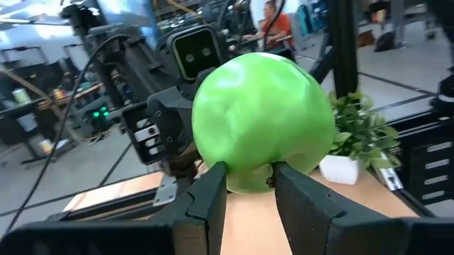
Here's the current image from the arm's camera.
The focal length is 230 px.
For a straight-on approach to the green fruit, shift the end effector 0.2 inches right and 1.1 inches up.
